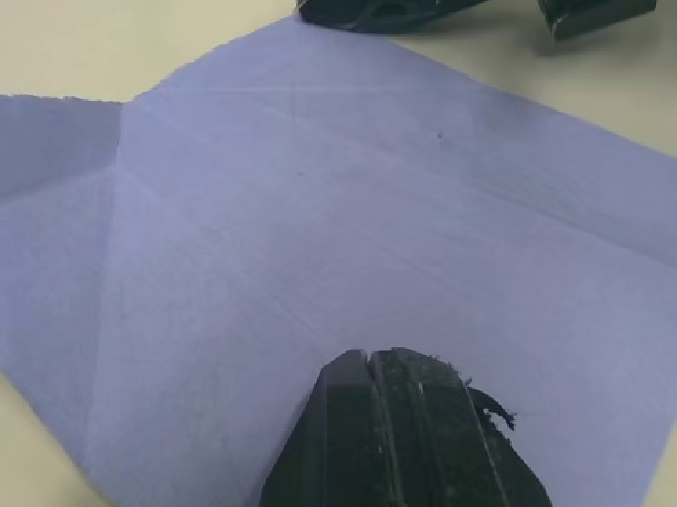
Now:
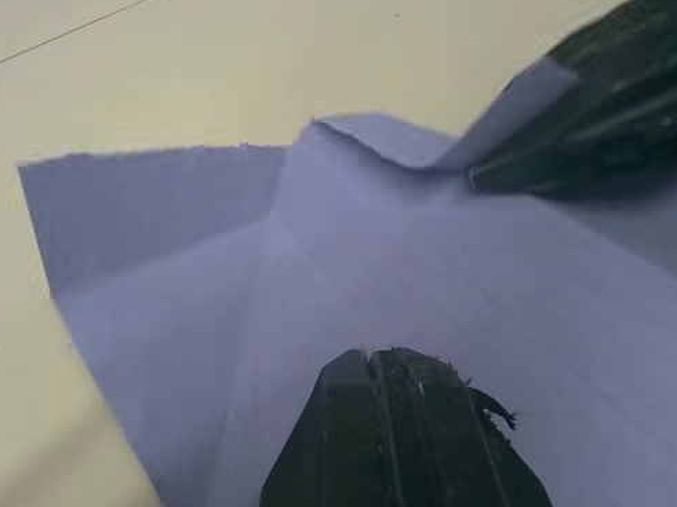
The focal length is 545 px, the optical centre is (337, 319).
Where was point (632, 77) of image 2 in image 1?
moved
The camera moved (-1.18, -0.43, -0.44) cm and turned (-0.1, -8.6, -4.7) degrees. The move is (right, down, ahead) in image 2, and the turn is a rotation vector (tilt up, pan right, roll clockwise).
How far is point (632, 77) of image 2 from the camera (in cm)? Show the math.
Match in image 1: it moved, so can't triangulate
Depth ≈ 9.8 cm
